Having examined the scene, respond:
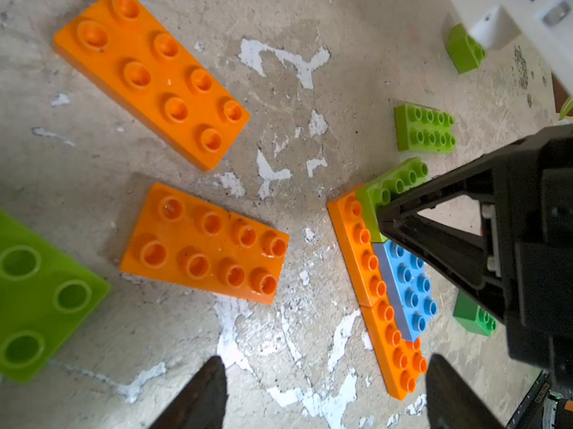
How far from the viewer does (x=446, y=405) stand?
0.256 feet

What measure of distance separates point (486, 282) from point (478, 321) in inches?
5.90

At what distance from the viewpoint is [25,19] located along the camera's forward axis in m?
0.113

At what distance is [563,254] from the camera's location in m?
0.077

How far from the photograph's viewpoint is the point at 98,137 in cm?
12.3

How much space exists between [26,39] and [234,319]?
0.122 meters

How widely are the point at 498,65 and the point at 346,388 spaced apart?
37.2cm

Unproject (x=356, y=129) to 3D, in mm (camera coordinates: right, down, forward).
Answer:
(47, -52, 197)

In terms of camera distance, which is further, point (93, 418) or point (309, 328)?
point (309, 328)

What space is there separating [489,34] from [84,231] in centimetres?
16.0

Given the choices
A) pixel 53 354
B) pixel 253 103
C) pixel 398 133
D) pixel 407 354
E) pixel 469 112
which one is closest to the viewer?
pixel 53 354

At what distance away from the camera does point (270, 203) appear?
0.529 feet

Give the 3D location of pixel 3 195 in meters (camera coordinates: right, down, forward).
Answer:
(-0.086, -0.006, 0.110)

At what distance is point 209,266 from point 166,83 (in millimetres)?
68

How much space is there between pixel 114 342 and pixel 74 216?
1.73 inches

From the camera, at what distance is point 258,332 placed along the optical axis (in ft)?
0.509

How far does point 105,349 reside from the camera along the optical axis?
0.404 ft

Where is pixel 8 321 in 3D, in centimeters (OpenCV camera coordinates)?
(-7.6, 2.7, 10.1)

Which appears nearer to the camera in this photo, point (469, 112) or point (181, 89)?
point (181, 89)

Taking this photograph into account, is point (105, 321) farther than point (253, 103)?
No

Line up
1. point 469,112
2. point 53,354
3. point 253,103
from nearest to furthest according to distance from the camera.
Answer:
point 53,354, point 253,103, point 469,112

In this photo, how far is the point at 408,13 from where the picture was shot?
23.6cm

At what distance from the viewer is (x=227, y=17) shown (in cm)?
15.2
